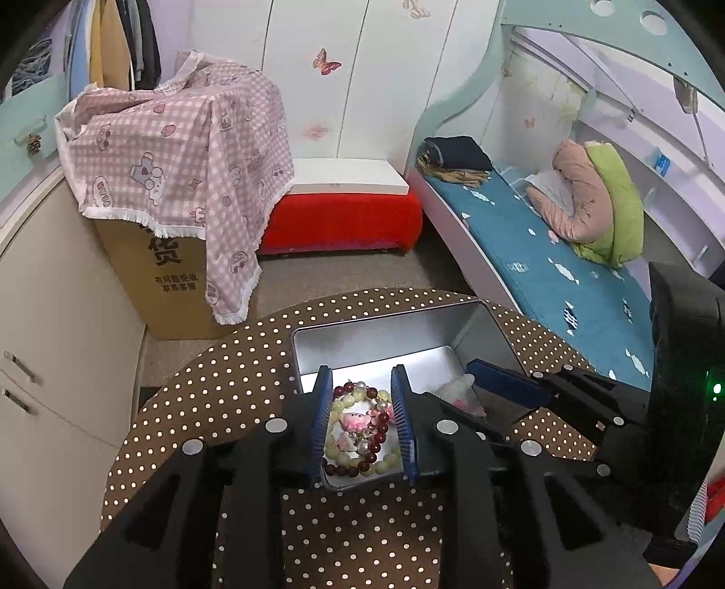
Input: is the red stool at <340, 222> behind the blue sheet at <543, 271> depth-wise
Return JSON.
Output: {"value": true}
Input: How far do you reckon the open silver tin at <385, 326> is from the red stool at <340, 222>? In cm, please. Return JSON.
Output: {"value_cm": 106.4}
Input: What is the distance between the camera and the open silver tin at <385, 326>? In cm, please. Return JSON.
Output: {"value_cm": 18.6}
Input: Now find how far the blue sheet at <543, 271> is from the brown dotted cloth at <226, 385>. In cm, please. Return JSON.
Output: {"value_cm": 104.7}
Input: The pink checked cloth at <181, 150> or the brown dotted cloth at <226, 385>: which one is nearer the camera? Return JSON.
Output: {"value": "brown dotted cloth"}
Input: Report the depth difference of the spot at <333, 373> with respect to the spot at <292, 440>. In cm, please. Return JSON.
Output: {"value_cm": 14.2}
Input: Find the depth of the spot at <369, 349>. In cm, please. Return JSON.
Output: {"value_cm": 20.7}
Input: What's the depth of the spot at <575, 137> in this frame? In cm, please. Return JSON.
Output: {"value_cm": 126.5}
